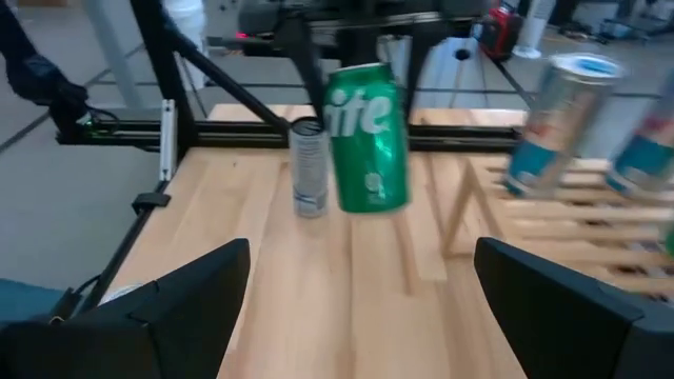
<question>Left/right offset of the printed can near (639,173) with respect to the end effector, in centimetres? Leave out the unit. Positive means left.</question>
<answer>-29.2</answer>
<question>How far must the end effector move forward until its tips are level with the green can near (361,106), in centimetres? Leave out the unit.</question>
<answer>17.2</answer>
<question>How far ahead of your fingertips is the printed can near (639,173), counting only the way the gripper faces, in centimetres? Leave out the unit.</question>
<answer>22.8</answer>
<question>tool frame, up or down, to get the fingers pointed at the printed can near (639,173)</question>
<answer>down</answer>
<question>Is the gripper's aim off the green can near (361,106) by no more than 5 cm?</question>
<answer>Yes.</answer>
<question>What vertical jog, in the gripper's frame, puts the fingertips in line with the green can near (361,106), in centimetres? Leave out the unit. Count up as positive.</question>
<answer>2.4</answer>
